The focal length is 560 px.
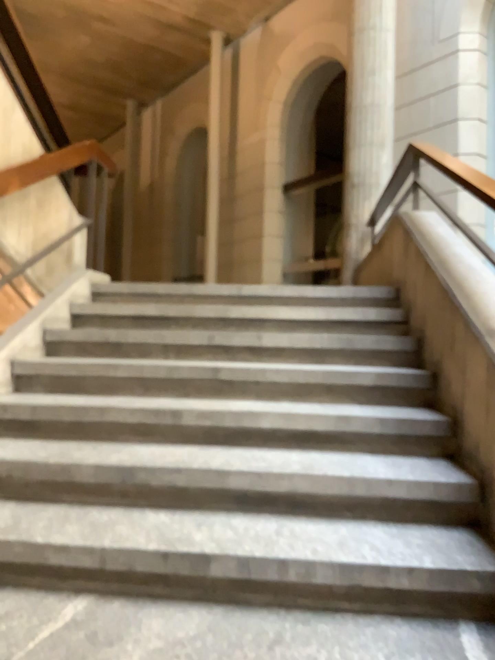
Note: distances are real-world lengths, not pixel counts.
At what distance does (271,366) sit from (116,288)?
1614 millimetres

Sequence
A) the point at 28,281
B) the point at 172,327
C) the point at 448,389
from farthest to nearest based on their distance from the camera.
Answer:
the point at 28,281
the point at 172,327
the point at 448,389

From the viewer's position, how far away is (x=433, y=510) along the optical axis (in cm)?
183

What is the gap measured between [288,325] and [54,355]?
125 centimetres

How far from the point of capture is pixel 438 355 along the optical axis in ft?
7.77

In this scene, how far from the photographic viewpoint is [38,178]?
2.92m

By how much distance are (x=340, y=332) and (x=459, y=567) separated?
63.0 inches

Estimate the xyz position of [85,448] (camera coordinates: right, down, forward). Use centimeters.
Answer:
(-58, 45, 202)

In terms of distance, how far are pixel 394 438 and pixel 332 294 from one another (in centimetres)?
149

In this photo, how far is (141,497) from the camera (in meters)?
1.95

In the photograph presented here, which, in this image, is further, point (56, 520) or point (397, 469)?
point (397, 469)

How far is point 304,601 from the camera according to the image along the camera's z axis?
156 centimetres

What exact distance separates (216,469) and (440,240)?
170 centimetres

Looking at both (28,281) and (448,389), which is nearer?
(448,389)

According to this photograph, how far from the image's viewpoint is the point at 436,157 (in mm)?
2691

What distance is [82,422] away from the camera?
90.7 inches

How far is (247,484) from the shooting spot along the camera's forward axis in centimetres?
190

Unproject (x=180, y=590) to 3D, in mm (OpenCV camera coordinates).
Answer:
(-188, 762, 1596)

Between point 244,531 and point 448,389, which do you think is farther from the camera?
point 448,389

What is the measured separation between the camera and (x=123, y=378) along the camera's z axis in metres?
2.61

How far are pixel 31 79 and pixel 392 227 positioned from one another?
241 centimetres

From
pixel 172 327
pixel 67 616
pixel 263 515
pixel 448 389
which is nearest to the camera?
pixel 67 616

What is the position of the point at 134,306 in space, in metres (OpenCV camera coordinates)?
(-0.69, -0.10, 3.45)
